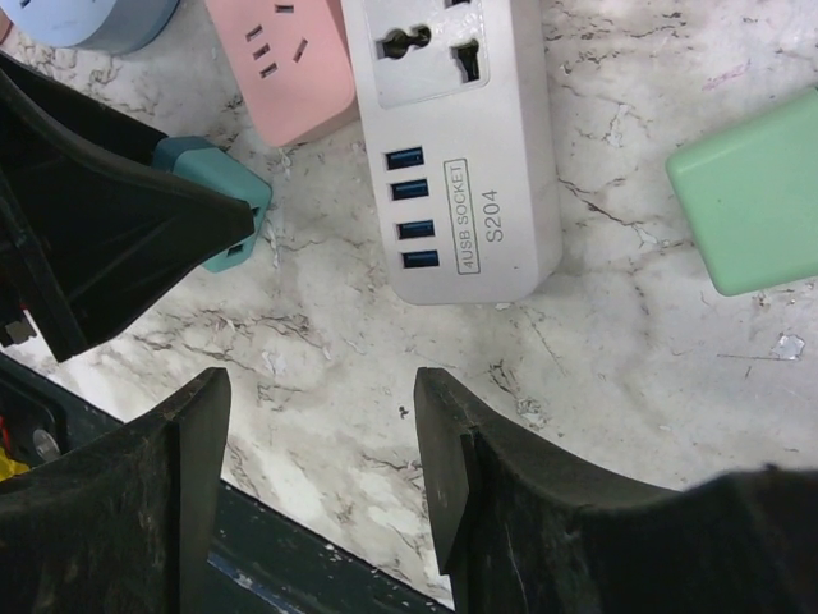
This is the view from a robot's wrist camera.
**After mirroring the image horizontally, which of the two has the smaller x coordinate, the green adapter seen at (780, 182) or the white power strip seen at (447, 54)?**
the green adapter

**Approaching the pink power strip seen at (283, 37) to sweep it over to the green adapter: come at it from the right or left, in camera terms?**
left

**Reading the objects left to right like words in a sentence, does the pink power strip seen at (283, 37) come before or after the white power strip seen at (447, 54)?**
before

